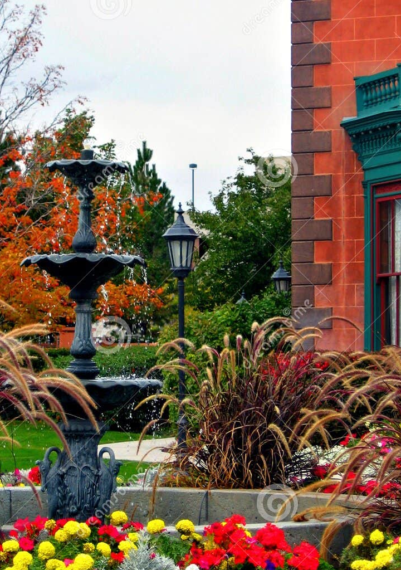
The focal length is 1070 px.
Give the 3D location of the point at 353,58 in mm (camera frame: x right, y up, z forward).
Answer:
(2440, 3610, 17060)

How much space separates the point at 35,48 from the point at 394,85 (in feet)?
40.9

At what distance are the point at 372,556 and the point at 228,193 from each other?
32.1 meters

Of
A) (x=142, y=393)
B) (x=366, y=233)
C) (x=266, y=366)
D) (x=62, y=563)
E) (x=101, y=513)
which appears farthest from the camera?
(x=142, y=393)

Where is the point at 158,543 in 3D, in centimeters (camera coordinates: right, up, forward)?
(-29, -180, 750)

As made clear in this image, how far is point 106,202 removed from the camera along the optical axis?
24.7 m

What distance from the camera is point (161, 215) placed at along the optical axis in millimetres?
40794

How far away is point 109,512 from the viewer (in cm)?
859

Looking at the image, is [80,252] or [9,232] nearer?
[80,252]

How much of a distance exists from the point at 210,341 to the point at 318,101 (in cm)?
526

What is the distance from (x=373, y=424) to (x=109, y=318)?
24.5 m

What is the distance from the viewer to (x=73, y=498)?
8.49 m

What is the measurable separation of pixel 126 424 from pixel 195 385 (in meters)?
10.6

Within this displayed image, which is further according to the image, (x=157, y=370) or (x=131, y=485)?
(x=157, y=370)

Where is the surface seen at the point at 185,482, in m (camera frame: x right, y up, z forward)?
(-0.14, -1.76, 9.60)

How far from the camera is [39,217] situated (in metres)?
26.0

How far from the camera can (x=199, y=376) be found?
12921 mm

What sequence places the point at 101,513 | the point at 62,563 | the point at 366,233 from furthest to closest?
the point at 366,233 > the point at 101,513 > the point at 62,563

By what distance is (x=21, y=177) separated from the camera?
24.2 m

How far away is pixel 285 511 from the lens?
8.82 metres

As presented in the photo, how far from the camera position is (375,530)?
7890mm

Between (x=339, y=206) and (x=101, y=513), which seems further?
(x=339, y=206)

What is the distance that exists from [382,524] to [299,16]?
11.0 metres
